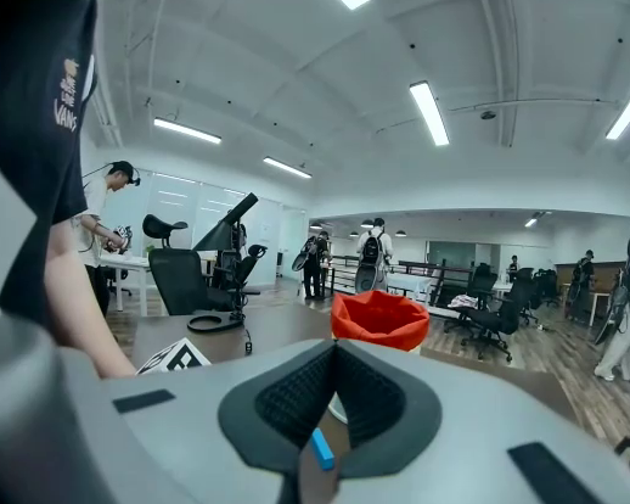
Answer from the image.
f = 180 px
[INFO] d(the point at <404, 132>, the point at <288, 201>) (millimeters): 3693
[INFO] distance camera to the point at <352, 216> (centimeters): 488.6
